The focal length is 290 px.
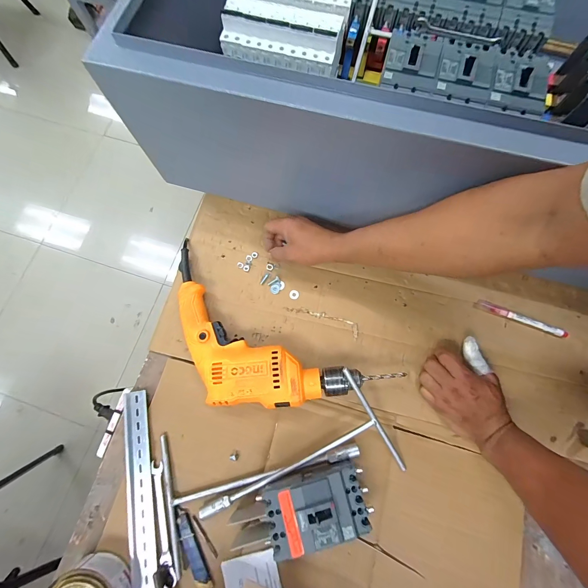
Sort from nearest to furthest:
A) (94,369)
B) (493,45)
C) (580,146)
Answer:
(580,146) → (493,45) → (94,369)

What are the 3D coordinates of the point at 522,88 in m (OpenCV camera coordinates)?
(0.308, -0.277, 0.388)

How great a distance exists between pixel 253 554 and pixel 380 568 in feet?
0.577

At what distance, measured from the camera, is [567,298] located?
479 mm

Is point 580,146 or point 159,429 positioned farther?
point 159,429

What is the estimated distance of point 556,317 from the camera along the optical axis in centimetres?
47.5

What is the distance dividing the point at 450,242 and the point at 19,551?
1.486m

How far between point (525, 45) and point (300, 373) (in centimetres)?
59.9

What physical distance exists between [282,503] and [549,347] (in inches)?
18.54

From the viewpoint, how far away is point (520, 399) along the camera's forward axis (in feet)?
1.455

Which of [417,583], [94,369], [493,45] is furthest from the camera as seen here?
[94,369]

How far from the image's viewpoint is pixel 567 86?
0.460m

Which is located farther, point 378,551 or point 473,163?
point 378,551

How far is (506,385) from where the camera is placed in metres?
0.451

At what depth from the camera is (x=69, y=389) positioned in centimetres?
111.9

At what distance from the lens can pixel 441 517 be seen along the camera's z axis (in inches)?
16.35

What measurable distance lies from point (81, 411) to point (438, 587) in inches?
49.37

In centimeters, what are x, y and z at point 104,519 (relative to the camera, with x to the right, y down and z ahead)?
(-28.1, 33.5, 42.8)

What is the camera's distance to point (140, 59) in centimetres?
33.6

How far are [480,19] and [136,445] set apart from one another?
833 mm

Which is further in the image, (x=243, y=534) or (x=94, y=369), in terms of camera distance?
(x=94, y=369)

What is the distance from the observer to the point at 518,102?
15.34 inches

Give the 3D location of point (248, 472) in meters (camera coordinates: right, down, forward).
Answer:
(-0.068, 0.263, 0.424)
